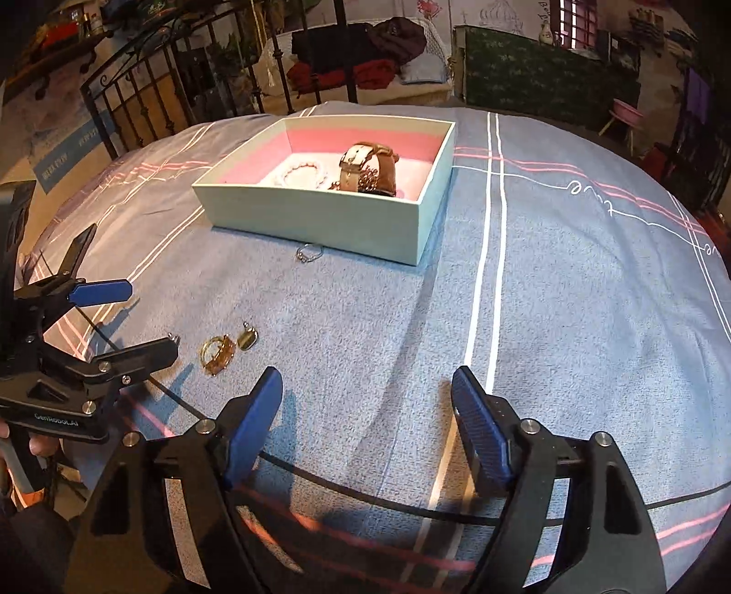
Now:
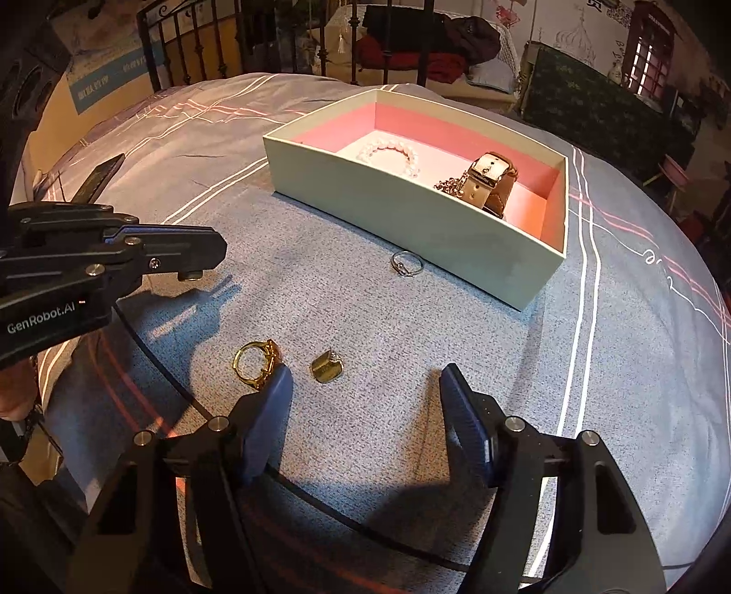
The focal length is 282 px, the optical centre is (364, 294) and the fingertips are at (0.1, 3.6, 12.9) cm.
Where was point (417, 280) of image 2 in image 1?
[317, 263]
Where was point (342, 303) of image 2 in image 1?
[258, 292]
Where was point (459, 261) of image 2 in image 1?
[350, 239]
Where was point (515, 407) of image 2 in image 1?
[409, 343]
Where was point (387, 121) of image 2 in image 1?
[301, 143]
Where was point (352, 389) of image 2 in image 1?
[266, 351]
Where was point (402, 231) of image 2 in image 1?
[302, 229]
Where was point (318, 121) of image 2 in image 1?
[237, 160]
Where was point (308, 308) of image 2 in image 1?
[234, 302]
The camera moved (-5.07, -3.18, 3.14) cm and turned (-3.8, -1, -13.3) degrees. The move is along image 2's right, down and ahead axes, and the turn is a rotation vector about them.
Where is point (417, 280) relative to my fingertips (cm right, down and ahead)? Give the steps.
Match in image 1: (317, 263)
Lens distortion: small
Without the rotation = (317, 263) rotated by (3.8, 1, 13.3) degrees = (332, 235)
Parallax in x = 332 - 417 = -85 px
Pixels from centre = 332 - 364 = -32 px
Depth = (focal length · move right - pixels from centre · move ahead) / parallax = (282 · (-5.07) - (-32) · 3.14) / (-85) = (-1429.74 - (-100.48)) / (-85) = -1329.26 / (-85) = 15.6 cm
Right of the camera = (x - centre x) · depth / focal length = (417 - 364) · 15.6 / 282 = 2.9 cm
Down from the camera = (y - centre y) · depth / focal length = (280 - 294) · 15.6 / 282 = -0.8 cm
From the fingertips = (right, down, depth) - fingertips = (2.9, -0.8, 15.6) - (0.1, 3.6, 12.9) = (2.8, -4.4, 2.7) cm
Between the fingers? no
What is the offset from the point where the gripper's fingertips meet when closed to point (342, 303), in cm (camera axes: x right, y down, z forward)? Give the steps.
Match in image 1: (258, 292)
Lens distortion: too large to triangulate
Estimated depth ≈ 14.3 cm
Right of the camera = (x - centre x) · depth / focal length = (342 - 364) · 14.3 / 282 = -1.1 cm
Down from the camera = (y - centre y) · depth / focal length = (303 - 294) · 14.3 / 282 = 0.5 cm
From the fingertips = (right, down, depth) - fingertips = (-1.1, 0.5, 14.3) - (0.1, 3.6, 12.9) = (-1.2, -3.1, 1.4) cm
Between the fingers? no
